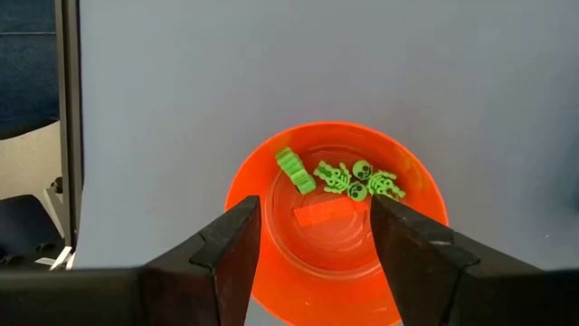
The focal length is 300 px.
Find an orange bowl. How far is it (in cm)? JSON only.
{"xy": [320, 284], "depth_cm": 19.4}
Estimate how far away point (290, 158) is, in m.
0.172
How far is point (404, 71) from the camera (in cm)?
17.8
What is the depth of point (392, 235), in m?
0.088
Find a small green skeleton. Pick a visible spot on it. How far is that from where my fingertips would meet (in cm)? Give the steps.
Where the fingertips would meet: at (316, 211), depth: about 10.9 cm
Small green skeleton: at (336, 177), depth: about 18.3 cm
Forward = object depth - fingertip depth = 18.3 - 10.9 = 7.4 cm
Right of the fingertips: about 2.0 cm
Down from the fingertips: about -0.9 cm
Distance = sqrt(forward^2 + right^2 + down^2) = sqrt(7.4^2 + 2.0^2 + (-0.9)^2) = 7.7 cm
